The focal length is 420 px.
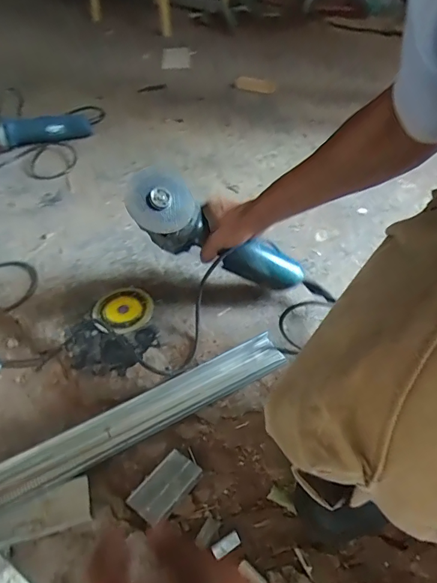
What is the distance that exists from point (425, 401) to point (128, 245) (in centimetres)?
70.6

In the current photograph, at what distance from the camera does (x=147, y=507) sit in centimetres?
49.1

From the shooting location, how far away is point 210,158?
103.8 centimetres

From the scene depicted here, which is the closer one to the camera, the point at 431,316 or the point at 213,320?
the point at 431,316

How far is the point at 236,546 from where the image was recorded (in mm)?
483

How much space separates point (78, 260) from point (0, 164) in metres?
0.417

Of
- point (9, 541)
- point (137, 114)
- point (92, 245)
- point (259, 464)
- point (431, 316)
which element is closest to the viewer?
point (431, 316)

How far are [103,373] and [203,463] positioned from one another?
0.626 feet

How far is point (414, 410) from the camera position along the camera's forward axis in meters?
0.145

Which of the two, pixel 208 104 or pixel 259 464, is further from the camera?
pixel 208 104

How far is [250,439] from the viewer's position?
22.30 inches

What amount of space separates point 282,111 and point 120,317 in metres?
0.842

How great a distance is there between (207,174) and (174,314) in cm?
45.5

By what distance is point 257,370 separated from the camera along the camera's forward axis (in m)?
0.598

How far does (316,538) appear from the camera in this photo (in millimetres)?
492

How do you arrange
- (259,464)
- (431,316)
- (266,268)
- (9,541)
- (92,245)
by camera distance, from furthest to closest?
(92,245) > (266,268) > (259,464) > (9,541) > (431,316)

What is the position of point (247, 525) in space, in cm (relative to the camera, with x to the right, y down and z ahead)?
(3.6, 28.5, 50.2)

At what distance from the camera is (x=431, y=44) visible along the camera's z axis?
0.259 metres

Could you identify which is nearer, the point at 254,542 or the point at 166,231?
the point at 254,542

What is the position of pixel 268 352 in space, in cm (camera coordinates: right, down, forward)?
(7.4, 8.9, 61.4)

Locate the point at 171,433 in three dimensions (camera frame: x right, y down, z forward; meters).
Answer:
(-0.064, 0.195, 0.568)

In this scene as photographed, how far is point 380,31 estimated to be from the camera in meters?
1.864

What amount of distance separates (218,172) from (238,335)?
471 mm
